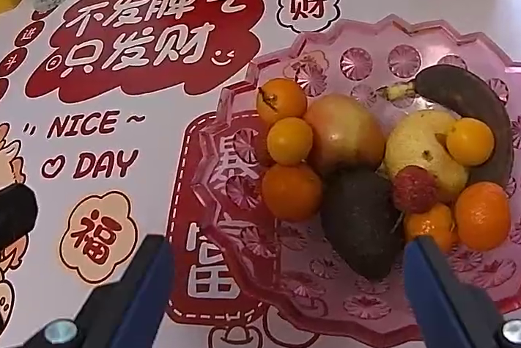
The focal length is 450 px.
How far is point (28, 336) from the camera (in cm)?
30.3
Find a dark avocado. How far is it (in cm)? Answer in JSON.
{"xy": [360, 222], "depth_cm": 28.1}
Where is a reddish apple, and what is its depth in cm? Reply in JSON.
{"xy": [346, 130], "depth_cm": 31.4}
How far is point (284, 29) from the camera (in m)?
0.509
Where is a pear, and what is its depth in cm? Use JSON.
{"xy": [415, 149], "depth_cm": 29.9}
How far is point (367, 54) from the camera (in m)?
0.389
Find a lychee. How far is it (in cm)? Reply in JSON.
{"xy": [415, 189], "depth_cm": 27.0}
